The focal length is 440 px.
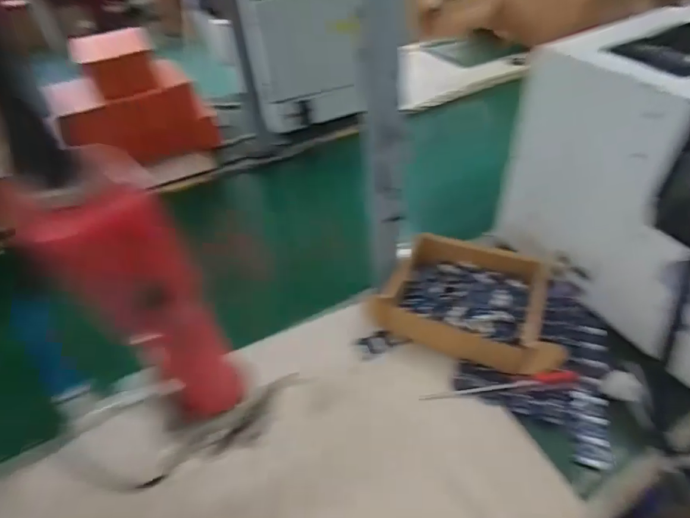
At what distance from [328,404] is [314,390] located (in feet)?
0.071

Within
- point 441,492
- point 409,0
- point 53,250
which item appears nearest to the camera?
point 53,250

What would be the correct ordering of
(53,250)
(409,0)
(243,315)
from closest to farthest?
(53,250)
(243,315)
(409,0)

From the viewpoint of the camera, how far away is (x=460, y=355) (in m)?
0.479

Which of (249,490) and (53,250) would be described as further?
(249,490)

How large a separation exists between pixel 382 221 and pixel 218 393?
288 millimetres

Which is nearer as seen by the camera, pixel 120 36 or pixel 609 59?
pixel 609 59

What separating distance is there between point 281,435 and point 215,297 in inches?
14.83

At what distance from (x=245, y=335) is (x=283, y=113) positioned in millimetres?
421

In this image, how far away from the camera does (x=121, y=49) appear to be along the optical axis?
0.841 metres

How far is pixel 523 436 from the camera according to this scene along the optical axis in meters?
0.437

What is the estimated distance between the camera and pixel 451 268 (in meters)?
0.561

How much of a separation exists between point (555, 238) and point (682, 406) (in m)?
0.217

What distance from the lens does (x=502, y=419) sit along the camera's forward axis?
17.66 inches

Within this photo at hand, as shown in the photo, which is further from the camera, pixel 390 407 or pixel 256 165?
pixel 256 165

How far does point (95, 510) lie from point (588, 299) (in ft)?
1.848

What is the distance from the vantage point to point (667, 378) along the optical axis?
0.445 metres

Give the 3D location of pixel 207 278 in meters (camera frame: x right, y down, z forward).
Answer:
(-0.229, 0.034, 0.742)

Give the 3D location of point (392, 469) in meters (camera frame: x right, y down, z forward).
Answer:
(0.050, 0.217, 0.448)

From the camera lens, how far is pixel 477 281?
0.517 meters

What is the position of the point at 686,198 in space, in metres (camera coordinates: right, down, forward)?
(0.362, -0.064, 0.443)

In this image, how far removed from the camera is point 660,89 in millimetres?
346

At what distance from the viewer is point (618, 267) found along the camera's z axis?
1.478ft
